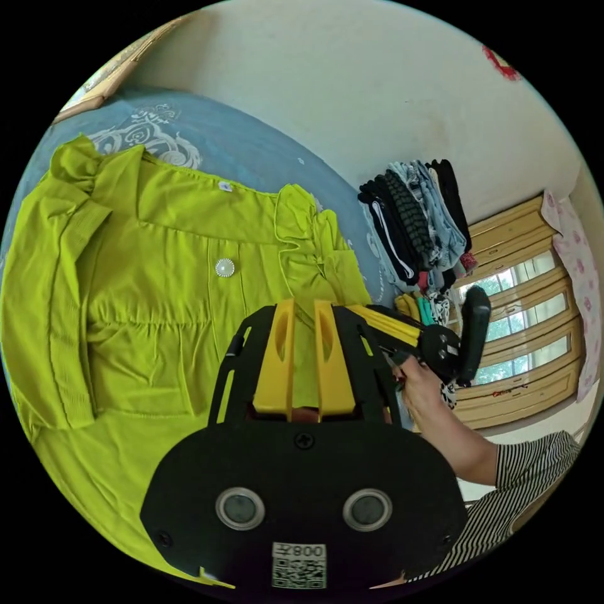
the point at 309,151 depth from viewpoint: 554 millimeters
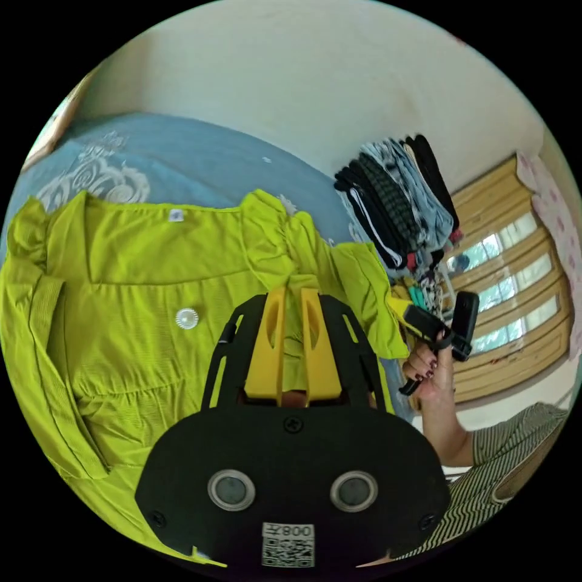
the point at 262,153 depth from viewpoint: 428 millimeters
